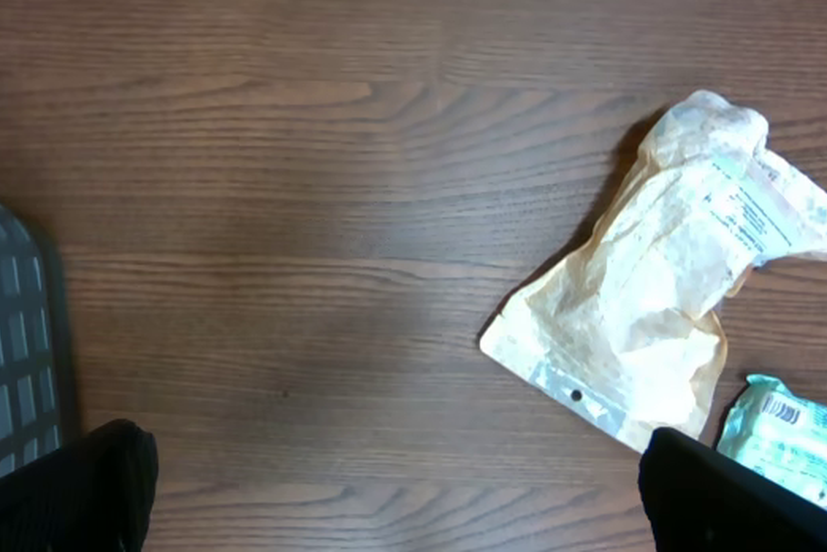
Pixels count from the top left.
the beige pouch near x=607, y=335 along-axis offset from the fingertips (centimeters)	20.7
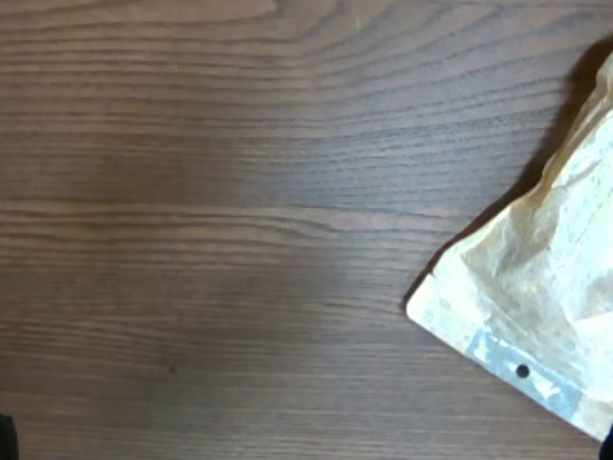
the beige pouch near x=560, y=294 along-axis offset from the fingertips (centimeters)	20.9
